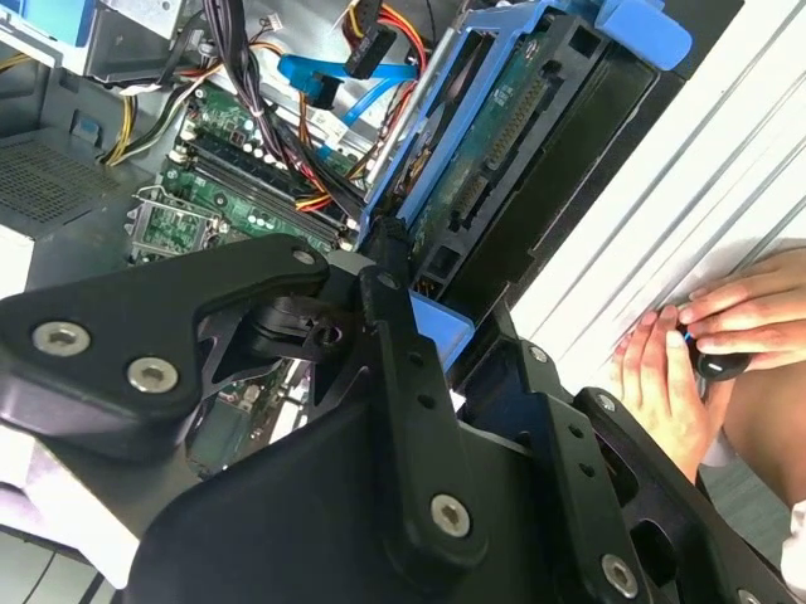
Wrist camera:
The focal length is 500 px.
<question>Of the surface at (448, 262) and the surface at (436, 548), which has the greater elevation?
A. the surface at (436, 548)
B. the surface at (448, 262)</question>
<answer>A</answer>
